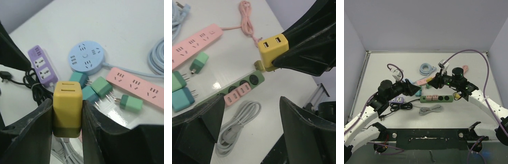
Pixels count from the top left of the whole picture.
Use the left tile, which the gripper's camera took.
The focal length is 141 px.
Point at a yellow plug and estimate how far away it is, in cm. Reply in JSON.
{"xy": [68, 95], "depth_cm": 11.9}
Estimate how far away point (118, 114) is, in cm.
34.8
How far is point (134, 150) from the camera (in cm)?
3.8
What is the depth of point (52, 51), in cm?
50.2
